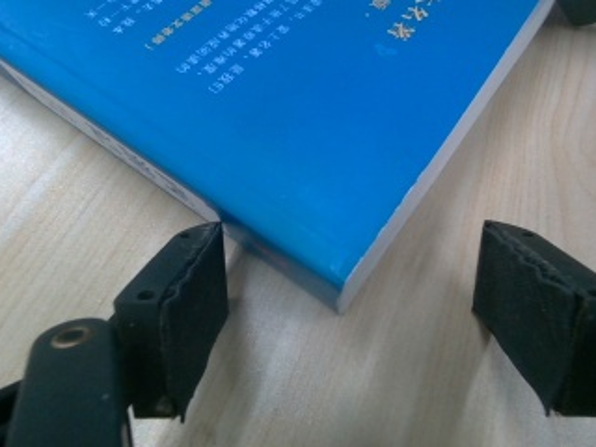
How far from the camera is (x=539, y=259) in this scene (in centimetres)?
7.2

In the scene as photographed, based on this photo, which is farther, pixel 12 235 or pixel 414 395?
pixel 12 235

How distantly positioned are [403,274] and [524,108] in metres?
0.076

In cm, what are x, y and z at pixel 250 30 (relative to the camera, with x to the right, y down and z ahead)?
(-1.3, -5.2, 10.9)

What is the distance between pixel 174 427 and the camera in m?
0.094

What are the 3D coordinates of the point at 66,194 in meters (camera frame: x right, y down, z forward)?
(-0.069, -0.009, 0.123)

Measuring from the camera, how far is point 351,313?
0.105m

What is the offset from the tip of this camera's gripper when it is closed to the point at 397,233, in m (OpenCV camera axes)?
(0.014, -0.005, 0.001)

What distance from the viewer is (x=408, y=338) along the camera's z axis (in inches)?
4.01

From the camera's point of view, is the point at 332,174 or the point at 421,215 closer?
the point at 332,174

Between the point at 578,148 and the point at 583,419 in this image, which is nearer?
the point at 583,419

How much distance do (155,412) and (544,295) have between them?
69 mm

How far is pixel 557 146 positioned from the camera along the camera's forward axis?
0.127 metres

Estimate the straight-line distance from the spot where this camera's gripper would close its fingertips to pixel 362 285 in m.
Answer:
0.011

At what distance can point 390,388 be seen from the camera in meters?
0.097

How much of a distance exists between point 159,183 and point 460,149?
0.305 ft

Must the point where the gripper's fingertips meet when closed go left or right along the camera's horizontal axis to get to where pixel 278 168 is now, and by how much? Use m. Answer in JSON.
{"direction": "left", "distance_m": 0.018}

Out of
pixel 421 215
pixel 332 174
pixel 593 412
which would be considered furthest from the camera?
pixel 421 215

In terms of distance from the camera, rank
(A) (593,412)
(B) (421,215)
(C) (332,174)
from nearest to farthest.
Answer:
(A) (593,412) < (C) (332,174) < (B) (421,215)

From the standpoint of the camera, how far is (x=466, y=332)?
0.334ft

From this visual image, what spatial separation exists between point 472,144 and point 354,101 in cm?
5.1

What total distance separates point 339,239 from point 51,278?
81mm

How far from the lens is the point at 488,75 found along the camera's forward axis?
4.01 inches

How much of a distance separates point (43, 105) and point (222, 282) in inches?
3.97

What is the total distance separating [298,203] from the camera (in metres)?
0.087

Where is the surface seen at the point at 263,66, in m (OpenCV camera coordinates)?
(-0.009, -0.040, 0.104)

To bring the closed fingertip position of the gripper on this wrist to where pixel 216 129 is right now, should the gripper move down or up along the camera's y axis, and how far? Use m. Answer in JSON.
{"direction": "up", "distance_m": 0.030}
